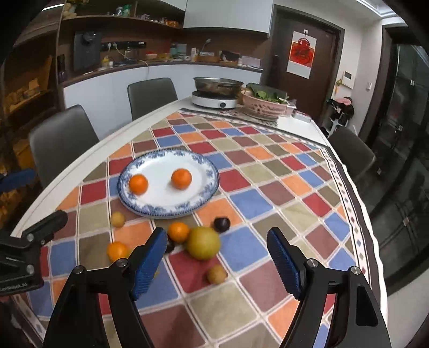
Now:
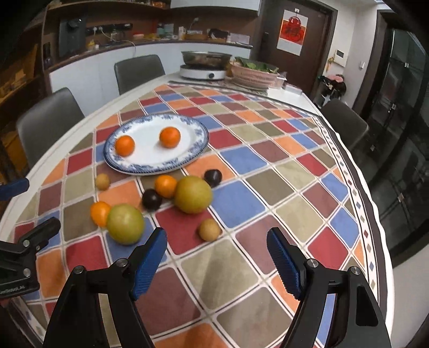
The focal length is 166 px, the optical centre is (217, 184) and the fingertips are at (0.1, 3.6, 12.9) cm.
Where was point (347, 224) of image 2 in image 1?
[345, 263]
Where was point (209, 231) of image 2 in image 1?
[216, 275]
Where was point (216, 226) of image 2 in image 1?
[222, 271]
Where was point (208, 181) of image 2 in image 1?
[217, 228]
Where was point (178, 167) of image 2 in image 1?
[190, 212]
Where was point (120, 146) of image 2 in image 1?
[134, 186]
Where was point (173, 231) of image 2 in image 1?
[184, 272]
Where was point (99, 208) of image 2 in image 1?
[116, 247]
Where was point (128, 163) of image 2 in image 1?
[142, 203]
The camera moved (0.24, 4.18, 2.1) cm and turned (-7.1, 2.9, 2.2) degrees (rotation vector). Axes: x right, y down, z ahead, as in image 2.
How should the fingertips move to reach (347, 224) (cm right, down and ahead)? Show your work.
Same point in image 1: (345, 263)
Lens distortion: too large to triangulate
Depth ≈ 22.9 cm
Right of the camera ≈ 24.0 cm
Down from the camera ≈ 7.4 cm
From the fingertips = (right, down, depth) − fingertips = (24.0, 7.4, 22.9) − (0.1, 3.6, 12.9) = (23.9, 3.8, 10.0) cm
Would the fingertips close on that exact spot? no
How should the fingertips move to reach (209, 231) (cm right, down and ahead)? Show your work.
Same point in image 1: (216, 275)
Lens distortion: too large to triangulate
Depth ≈ 18.1 cm
Right of the camera ≈ -0.9 cm
Down from the camera ≈ 5.3 cm
From the fingertips = (right, down, depth) − fingertips = (-0.9, 5.3, 18.1) − (0.1, 3.6, 12.9) = (-1.0, 1.7, 5.2) cm
Would the fingertips close on that exact spot? no
